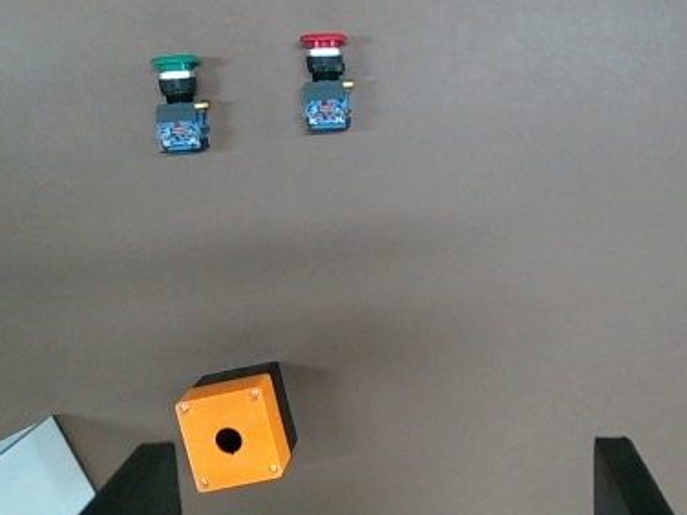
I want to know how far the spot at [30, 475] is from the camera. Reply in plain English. Somewhere near 62.1 cm.
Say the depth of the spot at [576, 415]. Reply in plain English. Looks like 61.7 cm.
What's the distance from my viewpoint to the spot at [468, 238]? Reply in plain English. 60.1 cm.
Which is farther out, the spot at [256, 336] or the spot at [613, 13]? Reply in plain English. That would be the spot at [256, 336].
